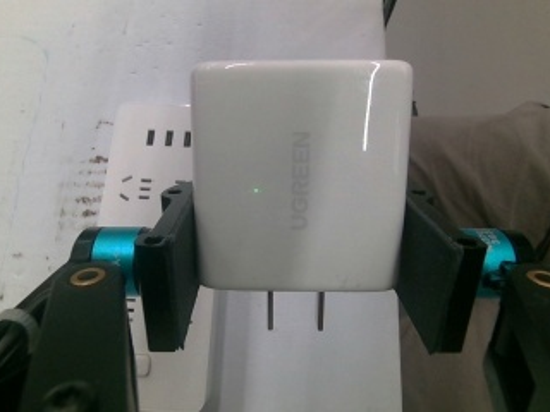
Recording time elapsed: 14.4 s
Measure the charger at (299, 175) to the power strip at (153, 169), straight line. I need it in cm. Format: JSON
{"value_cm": 20.4}

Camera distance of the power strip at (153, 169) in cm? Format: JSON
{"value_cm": 26.7}

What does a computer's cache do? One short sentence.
It keeps frequently used data close at hand for faster access.

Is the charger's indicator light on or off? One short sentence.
The indicator light is on.

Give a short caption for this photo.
Gripper holding a white UGREEN charger

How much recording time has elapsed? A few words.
14.4 s

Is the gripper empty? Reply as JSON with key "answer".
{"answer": "no"}

